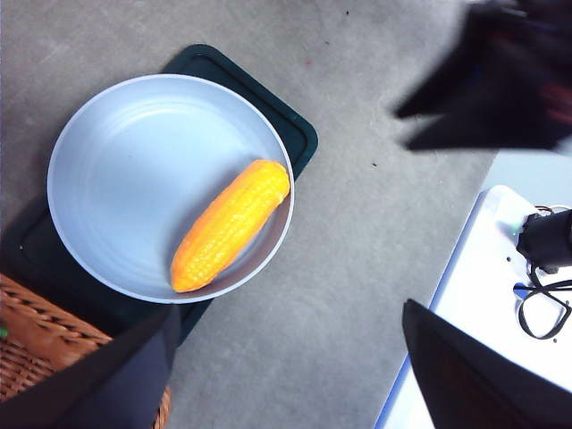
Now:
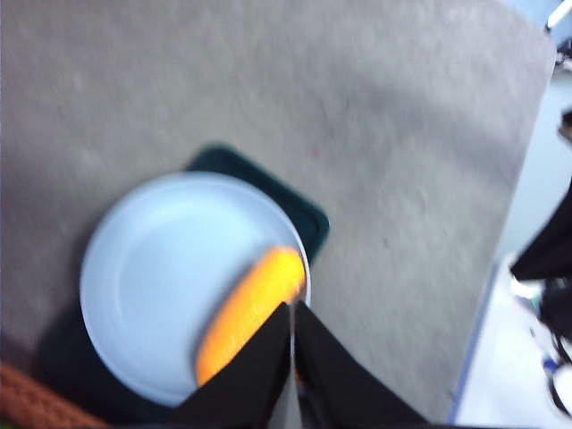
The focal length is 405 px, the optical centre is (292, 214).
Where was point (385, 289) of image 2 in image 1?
[370, 210]
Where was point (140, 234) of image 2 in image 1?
[114, 134]
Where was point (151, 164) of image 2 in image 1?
[127, 60]
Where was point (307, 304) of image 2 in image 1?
[288, 218]
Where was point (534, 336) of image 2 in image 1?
[510, 262]
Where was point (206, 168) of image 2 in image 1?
[186, 72]
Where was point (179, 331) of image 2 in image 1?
[155, 236]
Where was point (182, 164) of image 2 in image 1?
[161, 62]
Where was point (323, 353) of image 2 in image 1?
on the gripper
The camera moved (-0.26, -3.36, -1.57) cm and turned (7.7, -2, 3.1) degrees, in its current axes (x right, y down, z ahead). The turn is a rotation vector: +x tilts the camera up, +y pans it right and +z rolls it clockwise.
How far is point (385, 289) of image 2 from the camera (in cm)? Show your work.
In image 1: (370, 210)
Lens distortion: small
With the camera's turn undone = (370, 210) rotated by (-7.7, 2, -3.1) degrees = (387, 260)
Parallax in y = 260 - 289 = -29 px
Pixels from centre = 260 - 214 = 46 px
Depth = (focal length * move down - pixels from centre * move ahead) / parallax = (405 * (-3.36) - 46 * (-1.57)) / (-29) = (-1360.8 - (-72.22)) / (-29) = -1288.58 / (-29) = 44.4 cm
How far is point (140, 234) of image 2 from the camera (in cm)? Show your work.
In image 1: (114, 134)
Lens distortion: small
With the camera's turn undone = (114, 134) rotated by (-7.7, 2, -3.1) degrees = (131, 199)
Parallax in y = 199 - 234 = -35 px
Pixels from centre = 199 - 214 = -15 px
Depth = (focal length * move down - pixels from centre * move ahead) / parallax = (405 * (-3.36) - (-15) * (-1.57)) / (-35) = (-1360.8 - 23.55) / (-35) = -1384.35 / (-35) = 39.6 cm
